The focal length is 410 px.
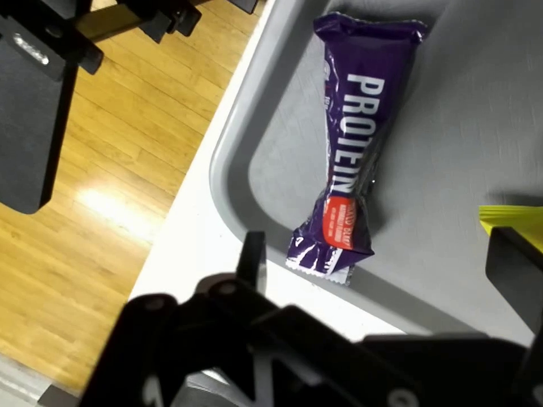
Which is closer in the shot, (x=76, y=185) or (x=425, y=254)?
(x=425, y=254)

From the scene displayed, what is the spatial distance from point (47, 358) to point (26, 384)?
0.214m

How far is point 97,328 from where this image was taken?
2.204 metres

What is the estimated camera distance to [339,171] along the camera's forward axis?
20.0cm

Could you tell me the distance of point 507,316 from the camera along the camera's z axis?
26.5 centimetres

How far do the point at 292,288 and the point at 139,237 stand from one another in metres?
1.498

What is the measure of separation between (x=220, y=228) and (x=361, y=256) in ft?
0.352

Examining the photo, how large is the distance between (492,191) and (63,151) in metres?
1.585

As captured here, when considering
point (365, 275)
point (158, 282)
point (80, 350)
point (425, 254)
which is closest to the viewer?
point (425, 254)

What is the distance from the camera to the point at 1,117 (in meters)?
0.313

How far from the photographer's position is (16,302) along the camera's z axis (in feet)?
7.386

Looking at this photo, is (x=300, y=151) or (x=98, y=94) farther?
(x=98, y=94)

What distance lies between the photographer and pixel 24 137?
1.047ft

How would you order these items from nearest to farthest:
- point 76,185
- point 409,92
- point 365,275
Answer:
point 409,92, point 365,275, point 76,185

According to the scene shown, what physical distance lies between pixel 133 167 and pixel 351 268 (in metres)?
1.365

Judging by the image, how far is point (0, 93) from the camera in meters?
0.300

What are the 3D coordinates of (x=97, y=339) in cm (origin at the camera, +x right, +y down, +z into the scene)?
(-92.1, 72.1, 226.9)

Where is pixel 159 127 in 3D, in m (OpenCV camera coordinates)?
(-0.359, -0.246, 1.358)

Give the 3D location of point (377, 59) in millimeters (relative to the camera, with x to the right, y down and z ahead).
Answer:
(47, -64, 180)

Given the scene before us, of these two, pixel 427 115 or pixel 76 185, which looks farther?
pixel 76 185

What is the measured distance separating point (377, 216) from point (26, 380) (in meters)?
2.988

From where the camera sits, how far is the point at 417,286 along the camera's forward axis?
0.272 m

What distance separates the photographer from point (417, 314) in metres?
0.274
